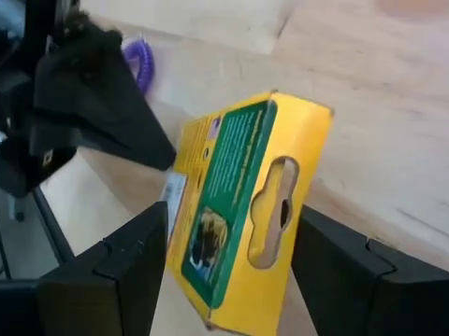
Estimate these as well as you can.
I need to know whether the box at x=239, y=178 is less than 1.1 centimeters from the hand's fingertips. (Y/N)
N

